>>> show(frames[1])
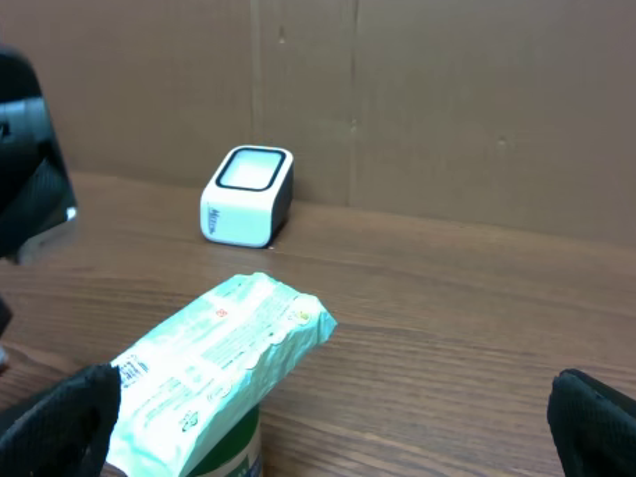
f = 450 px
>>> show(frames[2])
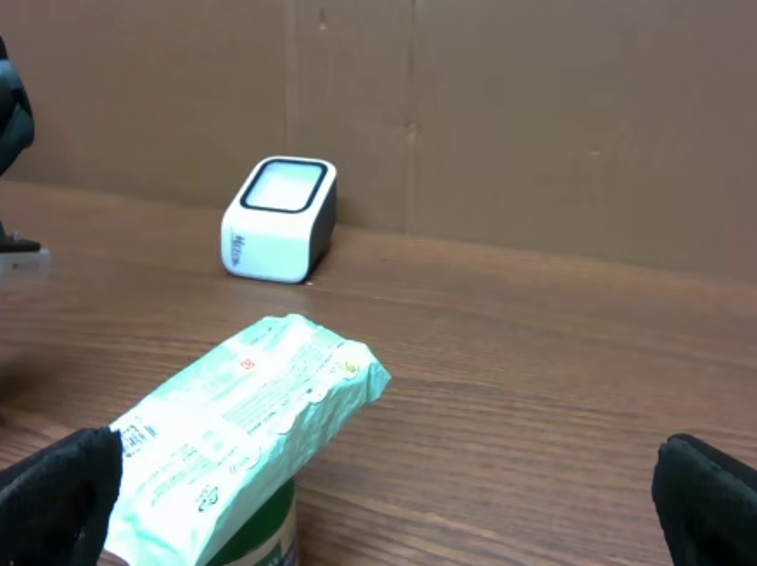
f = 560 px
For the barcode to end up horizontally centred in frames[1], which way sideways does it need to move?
Right
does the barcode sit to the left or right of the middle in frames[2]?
Left
